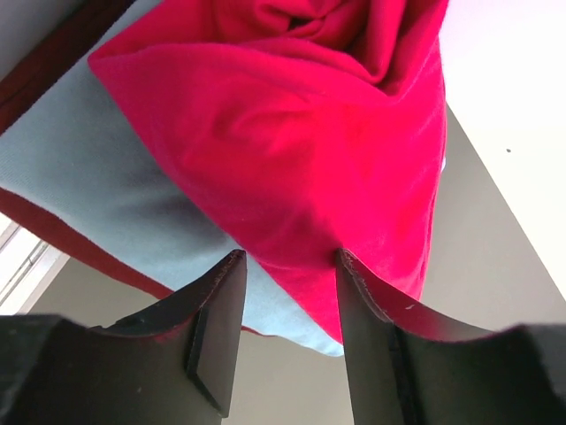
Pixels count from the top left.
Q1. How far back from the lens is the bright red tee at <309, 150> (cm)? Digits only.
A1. 13.7

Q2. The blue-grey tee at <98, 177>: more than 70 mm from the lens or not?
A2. Yes.

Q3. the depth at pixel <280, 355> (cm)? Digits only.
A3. 30.5

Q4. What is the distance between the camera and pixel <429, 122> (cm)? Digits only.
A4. 18.9

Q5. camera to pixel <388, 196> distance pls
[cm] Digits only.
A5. 17.3

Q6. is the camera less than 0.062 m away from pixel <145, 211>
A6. No.

